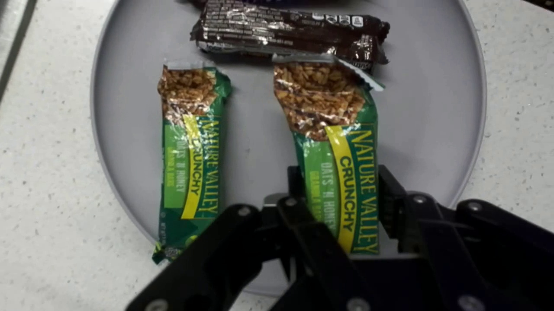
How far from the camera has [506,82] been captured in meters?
0.226

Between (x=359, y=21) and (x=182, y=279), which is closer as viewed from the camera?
(x=182, y=279)

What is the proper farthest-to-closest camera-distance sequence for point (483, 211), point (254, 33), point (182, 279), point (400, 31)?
1. point (400, 31)
2. point (254, 33)
3. point (483, 211)
4. point (182, 279)

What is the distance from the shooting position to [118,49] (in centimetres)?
21.9

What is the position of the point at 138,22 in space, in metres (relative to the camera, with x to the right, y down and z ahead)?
(-0.099, -0.091, 0.221)

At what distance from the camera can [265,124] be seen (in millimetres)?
227

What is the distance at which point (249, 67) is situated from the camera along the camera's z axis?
0.226 meters

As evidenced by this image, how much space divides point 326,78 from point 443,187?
0.403ft

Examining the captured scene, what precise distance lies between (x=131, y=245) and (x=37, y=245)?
71mm

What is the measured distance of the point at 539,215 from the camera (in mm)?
227

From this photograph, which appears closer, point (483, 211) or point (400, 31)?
point (483, 211)

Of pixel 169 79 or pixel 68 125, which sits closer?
pixel 169 79

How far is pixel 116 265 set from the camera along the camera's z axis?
236 mm

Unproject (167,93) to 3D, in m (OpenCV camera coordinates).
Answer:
(-0.073, -0.038, 0.204)

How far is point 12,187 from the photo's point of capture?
0.235 m

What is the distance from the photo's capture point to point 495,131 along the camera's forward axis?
0.227 metres

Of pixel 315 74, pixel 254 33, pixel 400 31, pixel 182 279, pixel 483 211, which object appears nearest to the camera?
pixel 182 279

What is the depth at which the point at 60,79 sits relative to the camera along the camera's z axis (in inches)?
9.15

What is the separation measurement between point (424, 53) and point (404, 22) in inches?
1.02

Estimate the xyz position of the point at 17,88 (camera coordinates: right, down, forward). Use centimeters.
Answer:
(-19.4, -4.7, 23.3)

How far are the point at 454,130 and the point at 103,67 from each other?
24.5cm

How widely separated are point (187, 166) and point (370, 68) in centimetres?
13.5

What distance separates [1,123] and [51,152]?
4.3 centimetres
